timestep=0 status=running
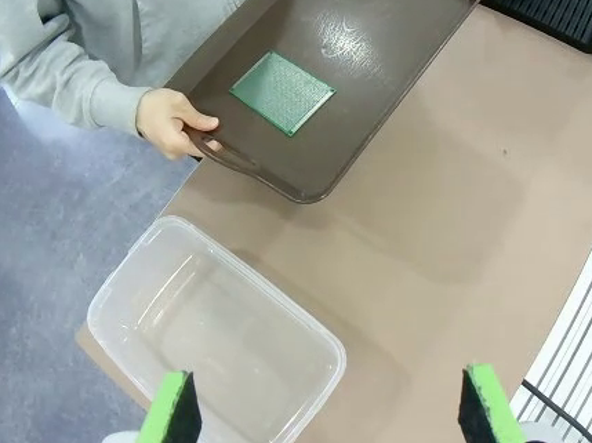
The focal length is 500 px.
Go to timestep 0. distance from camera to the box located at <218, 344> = 70.1 centimeters
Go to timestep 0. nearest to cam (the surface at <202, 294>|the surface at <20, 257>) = The surface at <202, 294>
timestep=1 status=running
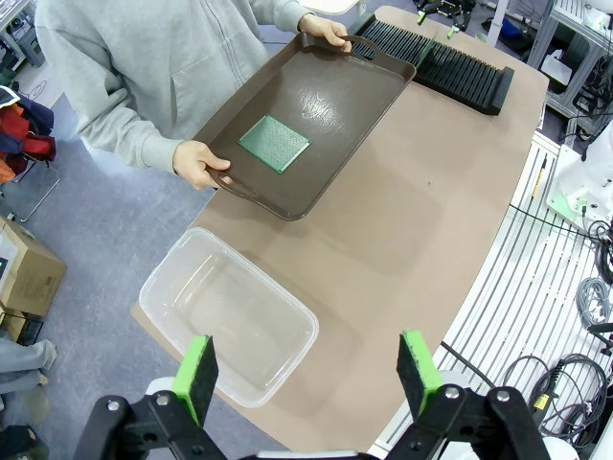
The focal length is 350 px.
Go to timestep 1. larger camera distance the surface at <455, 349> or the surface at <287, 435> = The surface at <455, 349>
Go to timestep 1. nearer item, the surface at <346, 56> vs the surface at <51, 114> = The surface at <346, 56>
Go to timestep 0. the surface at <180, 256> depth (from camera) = 73.1 centimeters
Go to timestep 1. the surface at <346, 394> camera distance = 61.4 centimeters
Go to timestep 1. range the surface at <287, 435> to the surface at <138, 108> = 75.4 centimeters
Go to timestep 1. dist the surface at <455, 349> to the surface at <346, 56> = 70.0 centimeters
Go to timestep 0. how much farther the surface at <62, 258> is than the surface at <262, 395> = 113.5 centimeters
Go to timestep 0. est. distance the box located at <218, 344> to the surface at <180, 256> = 14.3 centimeters
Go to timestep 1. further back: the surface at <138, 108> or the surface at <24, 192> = The surface at <24, 192>
